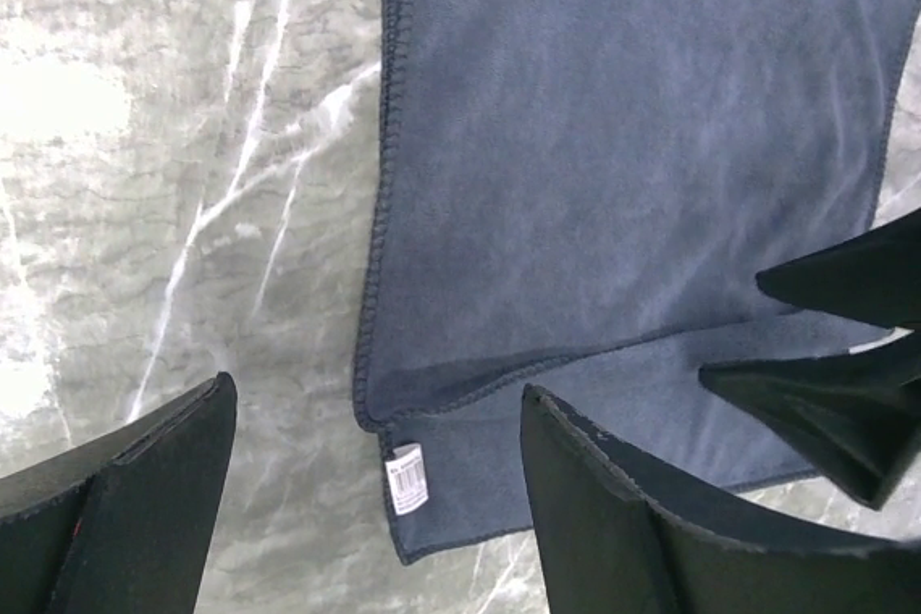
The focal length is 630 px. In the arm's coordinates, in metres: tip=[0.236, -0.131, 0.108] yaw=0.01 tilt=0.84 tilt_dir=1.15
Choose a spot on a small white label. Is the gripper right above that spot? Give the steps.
Small white label: pixel (406, 471)
Spot straight below the gripper: (279, 333)
Offset right in the picture ≈ 0.051 m
Offset up in the picture ≈ -0.061 m
Picture right, in the arm's axes = (cos(yaw), sin(yaw)) = (cos(0.01), sin(0.01)) = (1.000, 0.010)
Picture up, in the arm's axes = (-sin(yaw), cos(yaw)) = (-0.010, 1.000)
Move = offset right × picture right + offset up × picture up = 0.051 × (1.000, 0.010) + (-0.061) × (-0.010, 1.000) = (0.052, -0.060) m
New position = tip + move = (0.236, -0.131) + (0.052, -0.060) = (0.288, -0.191) m
Distance to move = √(0.052² + (-0.060)²) = 0.079 m
Lined up (within 0.02 m)? 0.079 ≥ 0.02, so no
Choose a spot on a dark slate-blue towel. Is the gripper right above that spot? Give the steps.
Dark slate-blue towel: pixel (635, 118)
Spot straight below the gripper: (279, 333)
Offset right in the picture ≈ 0.163 m
Offset up in the picture ≈ 0.089 m
Picture right, in the arm's axes = (cos(yaw), sin(yaw)) = (cos(0.01), sin(0.01)) = (1.000, 0.010)
Picture up, in the arm's axes = (-sin(yaw), cos(yaw)) = (-0.010, 1.000)
Move = offset right × picture right + offset up × picture up = 0.163 × (1.000, 0.010) + 0.089 × (-0.010, 1.000) = (0.162, 0.091) m
New position = tip + move = (0.236, -0.131) + (0.162, 0.091) = (0.398, -0.040) m
Distance to move = √(0.162² + 0.091²) = 0.186 m
Lined up (within 0.02 m)? 0.186 ≥ 0.02, so no
